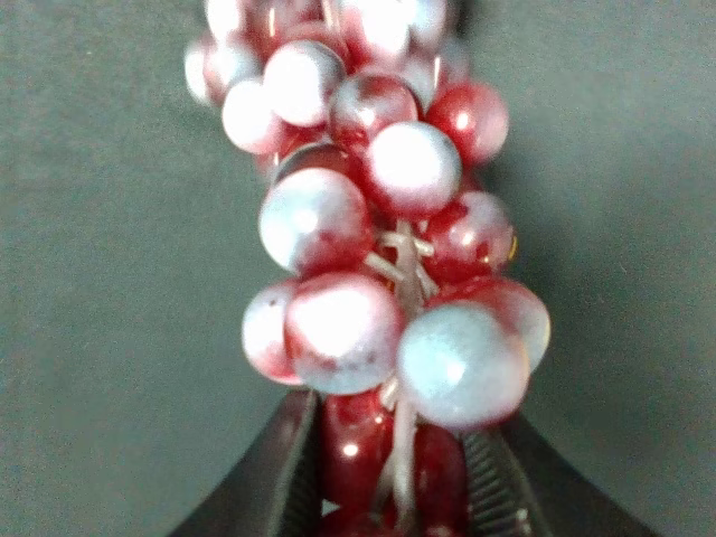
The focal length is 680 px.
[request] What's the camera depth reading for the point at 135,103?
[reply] 9.4 inches
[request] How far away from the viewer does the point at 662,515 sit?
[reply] 12.3 inches
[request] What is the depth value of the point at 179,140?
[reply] 9.6 inches
